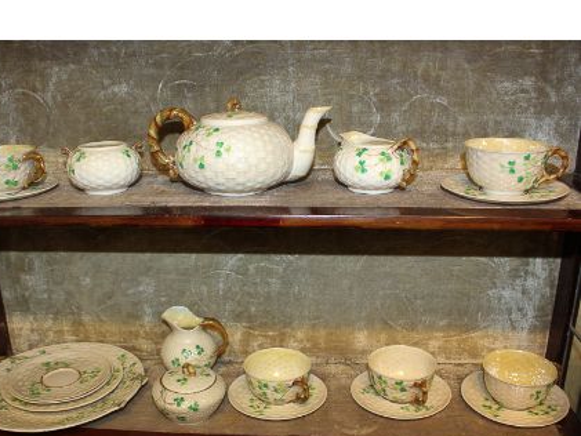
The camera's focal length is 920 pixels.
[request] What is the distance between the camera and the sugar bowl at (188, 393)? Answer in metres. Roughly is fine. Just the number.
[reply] 1.21
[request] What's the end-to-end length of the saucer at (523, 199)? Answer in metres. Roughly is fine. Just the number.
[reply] 0.15
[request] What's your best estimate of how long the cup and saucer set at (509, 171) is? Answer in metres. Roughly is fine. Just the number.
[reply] 0.15
